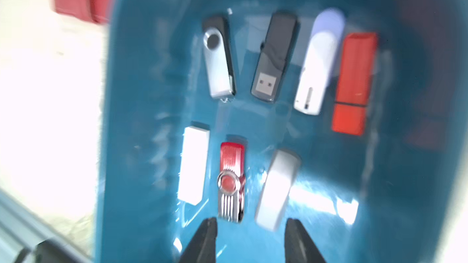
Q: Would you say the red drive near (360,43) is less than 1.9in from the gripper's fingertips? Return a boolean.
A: false
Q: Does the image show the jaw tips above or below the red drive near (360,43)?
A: below
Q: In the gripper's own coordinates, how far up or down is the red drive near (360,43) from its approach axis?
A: 2.4in up
